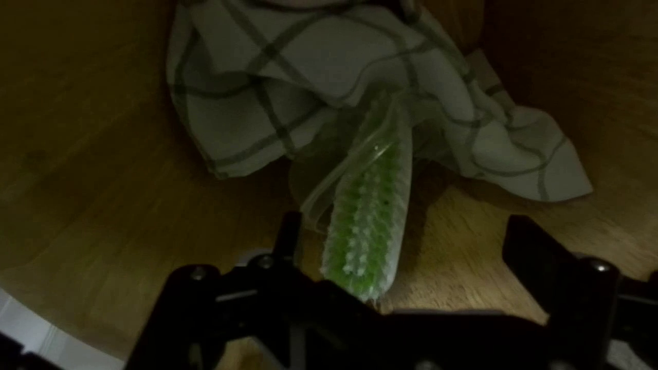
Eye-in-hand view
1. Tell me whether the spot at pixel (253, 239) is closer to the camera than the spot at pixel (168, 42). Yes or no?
No.
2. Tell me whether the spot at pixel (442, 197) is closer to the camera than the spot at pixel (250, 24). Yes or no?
No.
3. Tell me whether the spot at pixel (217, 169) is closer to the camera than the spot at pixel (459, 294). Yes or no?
Yes.
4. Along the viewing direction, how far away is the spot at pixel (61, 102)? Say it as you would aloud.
Twelve centimetres.
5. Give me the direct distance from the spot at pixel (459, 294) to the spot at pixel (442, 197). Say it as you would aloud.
Six centimetres.
